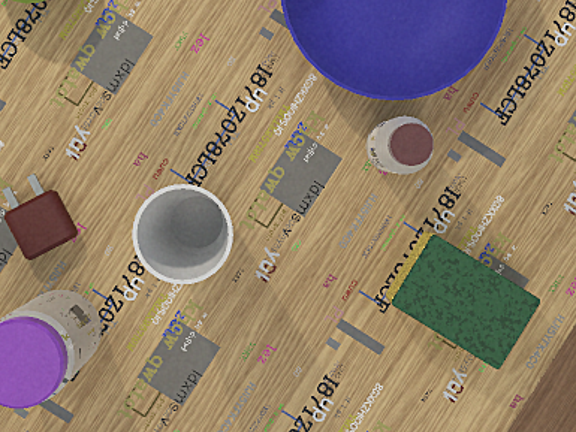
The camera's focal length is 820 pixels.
> Using depth, how far is the bottle at pixel [400, 145] from the sponge at pixel [463, 299]?
Estimated: 5.5 inches.
> What's the range from the camera to the charger at pixel [39, 220]?
25.1 inches.
> How far off is the bottle at pixel [400, 145] from whoever took this picture?
The camera is 22.3 inches from the bottle at pixel [400, 145].
> Does the gap between the lens and the sponge at pixel [463, 299] exceed 40 inches?
No
